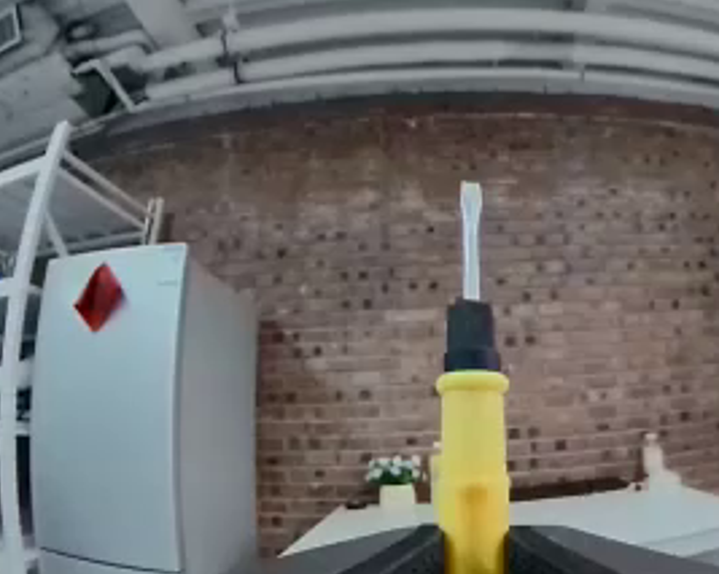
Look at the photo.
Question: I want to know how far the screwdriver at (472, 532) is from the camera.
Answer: ~0.3 ft

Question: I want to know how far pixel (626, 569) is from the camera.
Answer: ~0.2 ft

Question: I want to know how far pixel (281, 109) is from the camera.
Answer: ~6.5 ft

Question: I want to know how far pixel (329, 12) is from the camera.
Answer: ~6.1 ft

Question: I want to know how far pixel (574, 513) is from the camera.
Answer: ~3.1 ft

